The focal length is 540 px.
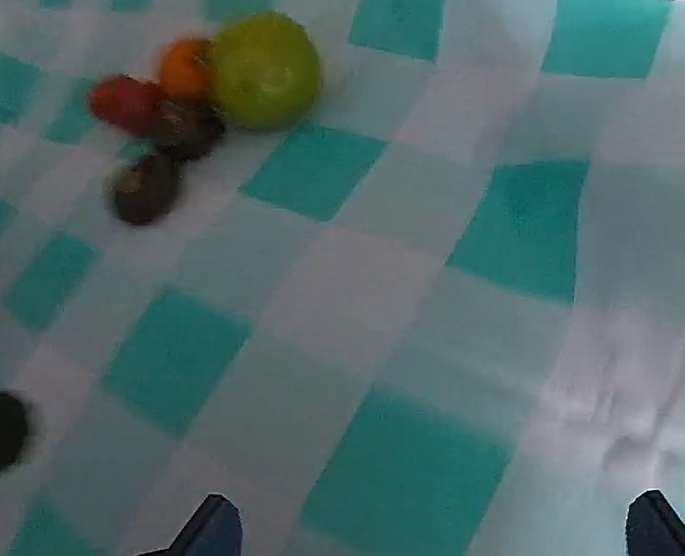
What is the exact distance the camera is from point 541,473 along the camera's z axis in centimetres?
15.8

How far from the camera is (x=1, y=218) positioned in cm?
32.3

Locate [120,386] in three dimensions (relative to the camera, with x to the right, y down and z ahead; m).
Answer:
(-0.098, 0.044, 0.219)

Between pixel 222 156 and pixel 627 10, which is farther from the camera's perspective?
pixel 222 156

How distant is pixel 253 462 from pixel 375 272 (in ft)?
0.29

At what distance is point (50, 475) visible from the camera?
20.4cm

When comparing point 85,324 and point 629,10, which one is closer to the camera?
point 629,10

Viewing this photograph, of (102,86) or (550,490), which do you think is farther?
(102,86)

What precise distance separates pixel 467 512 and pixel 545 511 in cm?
2.6

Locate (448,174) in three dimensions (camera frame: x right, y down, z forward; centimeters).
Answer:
(4.7, -4.7, 23.7)

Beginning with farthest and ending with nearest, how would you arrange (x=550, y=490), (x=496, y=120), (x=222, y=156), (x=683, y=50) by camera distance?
(x=222, y=156)
(x=496, y=120)
(x=683, y=50)
(x=550, y=490)

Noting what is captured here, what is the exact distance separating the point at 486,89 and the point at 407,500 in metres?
0.19

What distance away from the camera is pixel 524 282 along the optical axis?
0.20 m

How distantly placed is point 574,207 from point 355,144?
0.12 m

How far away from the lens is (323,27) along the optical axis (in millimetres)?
292

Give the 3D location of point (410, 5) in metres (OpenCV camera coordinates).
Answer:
(0.031, -0.149, 0.264)

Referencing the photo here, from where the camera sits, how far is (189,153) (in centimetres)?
27.9

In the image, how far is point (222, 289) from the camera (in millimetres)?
232

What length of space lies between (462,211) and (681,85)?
0.11m

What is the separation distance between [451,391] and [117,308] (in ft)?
0.53

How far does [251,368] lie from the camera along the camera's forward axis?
0.21 m

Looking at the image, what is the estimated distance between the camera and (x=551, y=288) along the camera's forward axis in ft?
0.62

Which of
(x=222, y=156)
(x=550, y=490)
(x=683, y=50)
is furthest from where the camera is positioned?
(x=222, y=156)
